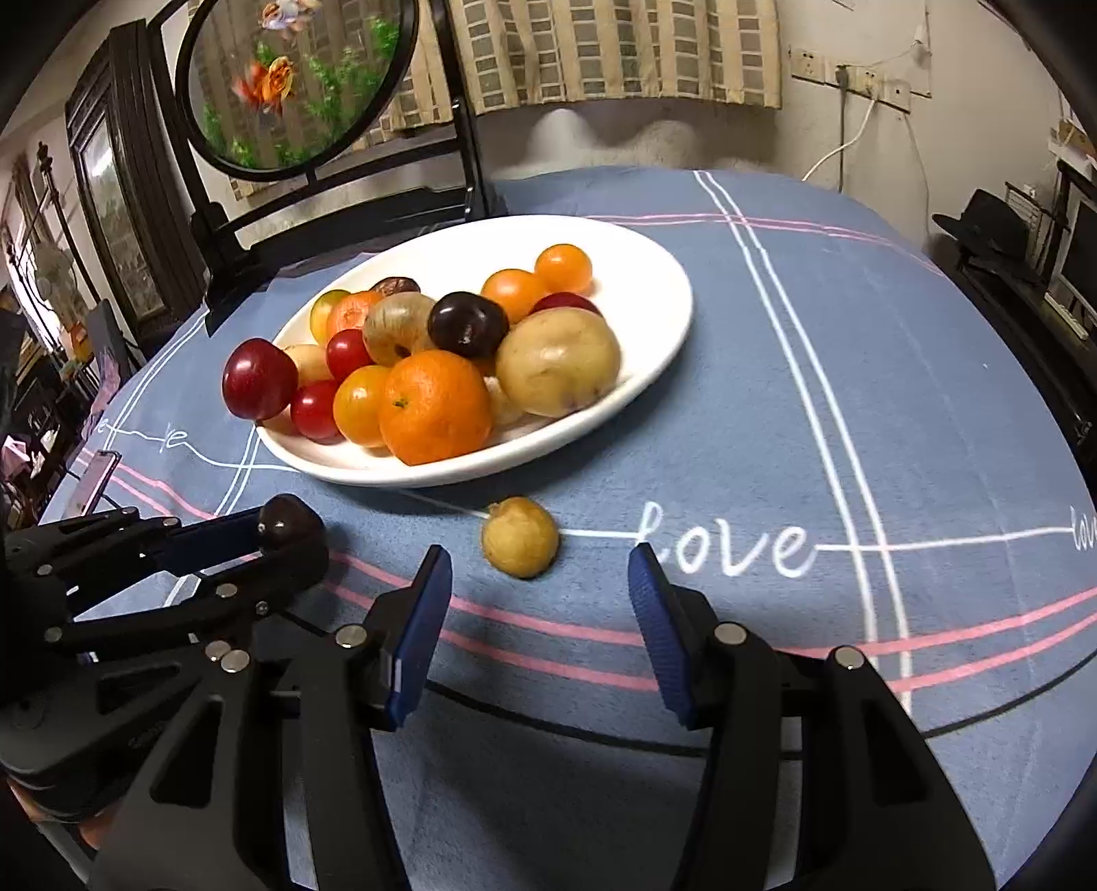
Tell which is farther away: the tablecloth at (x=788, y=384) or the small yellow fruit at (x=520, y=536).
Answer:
tablecloth
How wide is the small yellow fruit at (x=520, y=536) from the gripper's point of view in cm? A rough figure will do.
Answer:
3
